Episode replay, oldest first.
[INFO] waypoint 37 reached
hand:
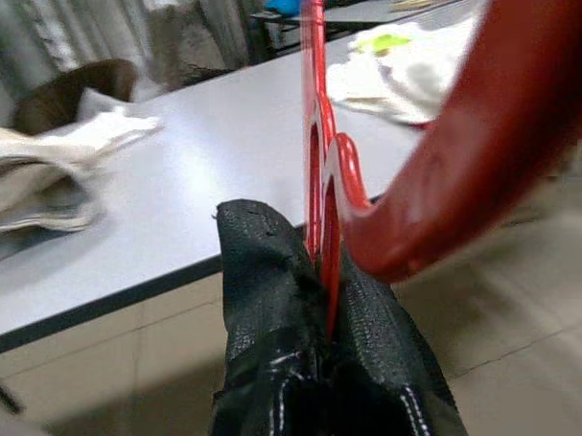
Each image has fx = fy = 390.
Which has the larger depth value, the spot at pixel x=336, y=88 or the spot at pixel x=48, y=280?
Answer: spot at pixel x=336, y=88
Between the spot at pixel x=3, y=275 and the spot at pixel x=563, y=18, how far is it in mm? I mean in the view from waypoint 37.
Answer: 402
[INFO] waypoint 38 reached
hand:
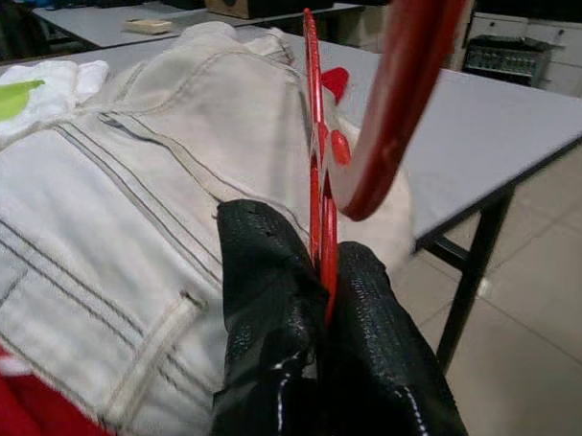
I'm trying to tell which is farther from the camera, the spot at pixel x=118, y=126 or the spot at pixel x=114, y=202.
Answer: spot at pixel x=118, y=126
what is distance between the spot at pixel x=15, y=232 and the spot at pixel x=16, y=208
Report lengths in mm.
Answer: 12
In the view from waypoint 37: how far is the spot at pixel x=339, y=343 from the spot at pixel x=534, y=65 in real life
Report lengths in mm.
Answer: 46
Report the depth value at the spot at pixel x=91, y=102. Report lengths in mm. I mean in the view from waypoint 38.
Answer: 325
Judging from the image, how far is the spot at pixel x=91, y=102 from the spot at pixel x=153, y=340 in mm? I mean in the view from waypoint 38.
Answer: 259
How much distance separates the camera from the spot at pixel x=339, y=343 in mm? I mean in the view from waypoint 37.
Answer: 63
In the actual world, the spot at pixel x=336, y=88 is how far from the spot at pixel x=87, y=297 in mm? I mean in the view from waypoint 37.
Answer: 420
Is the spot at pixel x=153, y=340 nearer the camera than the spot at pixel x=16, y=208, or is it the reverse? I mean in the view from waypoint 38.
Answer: spot at pixel x=153, y=340
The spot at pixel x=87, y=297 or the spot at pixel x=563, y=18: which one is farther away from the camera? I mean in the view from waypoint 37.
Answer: spot at pixel x=87, y=297
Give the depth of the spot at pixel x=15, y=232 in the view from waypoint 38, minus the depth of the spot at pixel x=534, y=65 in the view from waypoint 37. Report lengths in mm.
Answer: 125
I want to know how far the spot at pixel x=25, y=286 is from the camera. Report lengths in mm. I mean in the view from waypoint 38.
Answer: 157
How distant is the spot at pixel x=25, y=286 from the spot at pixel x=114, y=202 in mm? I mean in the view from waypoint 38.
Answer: 49
